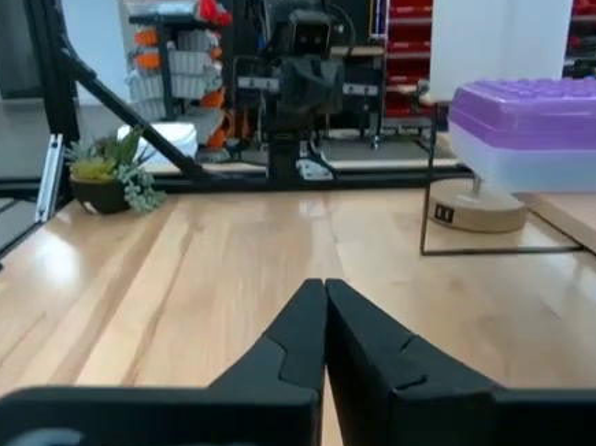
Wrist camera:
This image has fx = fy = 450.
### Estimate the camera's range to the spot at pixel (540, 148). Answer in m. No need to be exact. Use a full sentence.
Measured from the camera, the spot at pixel (540, 148) is 0.28 metres away.

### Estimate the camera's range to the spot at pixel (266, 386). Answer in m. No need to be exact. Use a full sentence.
Measured from the camera, the spot at pixel (266, 386) is 0.06 metres away.

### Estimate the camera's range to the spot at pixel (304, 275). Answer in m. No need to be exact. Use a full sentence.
Measured from the camera, the spot at pixel (304, 275) is 0.49 metres away.

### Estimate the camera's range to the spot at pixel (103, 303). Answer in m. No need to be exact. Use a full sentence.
Measured from the camera, the spot at pixel (103, 303) is 0.44 metres away.

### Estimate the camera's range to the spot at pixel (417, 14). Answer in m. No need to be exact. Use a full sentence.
Measured from the camera, the spot at pixel (417, 14) is 3.65 metres away.

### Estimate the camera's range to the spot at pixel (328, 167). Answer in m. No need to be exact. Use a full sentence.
Measured from the camera, the spot at pixel (328, 167) is 0.77 metres away.

